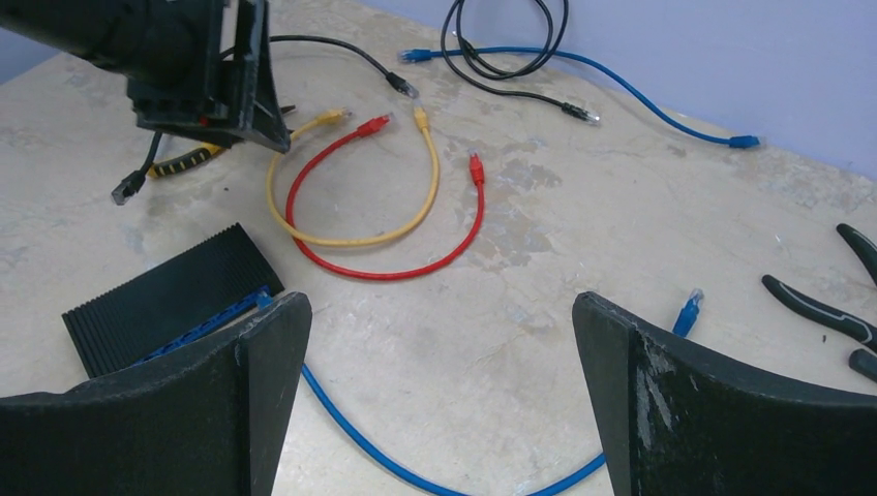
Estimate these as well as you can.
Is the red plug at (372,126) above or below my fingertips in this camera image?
above
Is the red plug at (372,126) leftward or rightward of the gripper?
left
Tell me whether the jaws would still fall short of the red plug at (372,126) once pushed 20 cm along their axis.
yes
